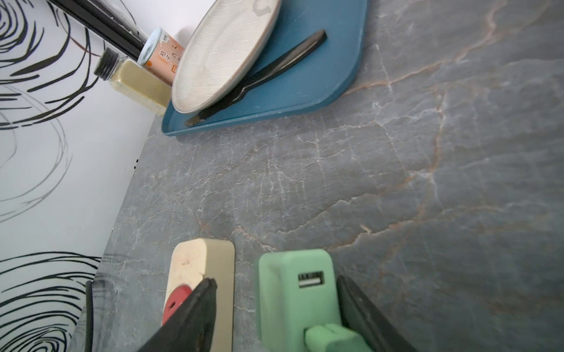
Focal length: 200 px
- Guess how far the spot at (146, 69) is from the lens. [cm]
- About 31.3 cm
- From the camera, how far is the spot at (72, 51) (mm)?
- About 361 mm
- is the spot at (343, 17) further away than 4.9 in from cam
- Yes
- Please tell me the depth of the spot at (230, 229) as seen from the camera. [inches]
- About 6.8 in
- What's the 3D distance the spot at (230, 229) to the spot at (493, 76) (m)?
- About 0.189 m
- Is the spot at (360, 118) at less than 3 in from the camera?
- No
